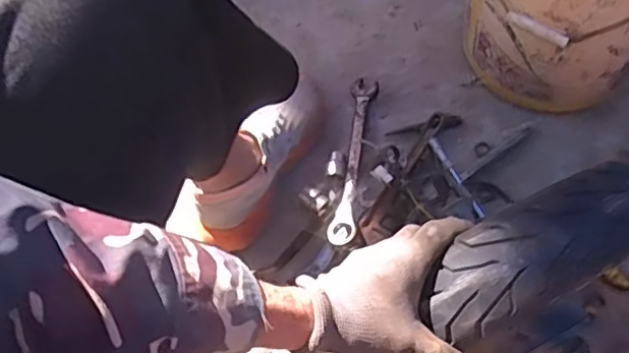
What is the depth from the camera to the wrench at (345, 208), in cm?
86.8
